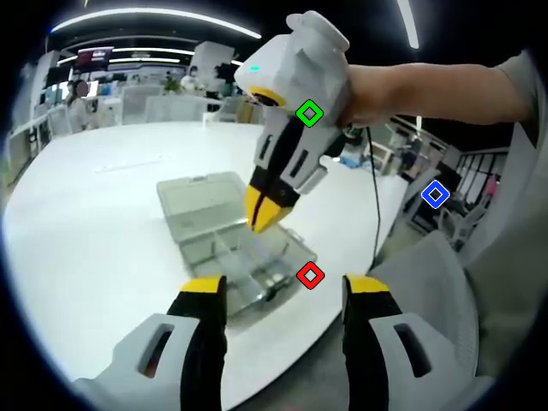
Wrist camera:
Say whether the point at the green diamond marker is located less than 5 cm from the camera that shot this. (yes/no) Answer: No.
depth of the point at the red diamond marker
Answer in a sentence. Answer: The point at the red diamond marker sits 28.5 cm from the camera.
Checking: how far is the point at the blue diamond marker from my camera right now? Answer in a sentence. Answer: From the look of it, the point at the blue diamond marker is 205.8 cm from the camera.
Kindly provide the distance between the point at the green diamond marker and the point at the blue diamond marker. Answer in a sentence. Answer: The 3D distance between the point at the green diamond marker and the point at the blue diamond marker comes to 303.5 cm.
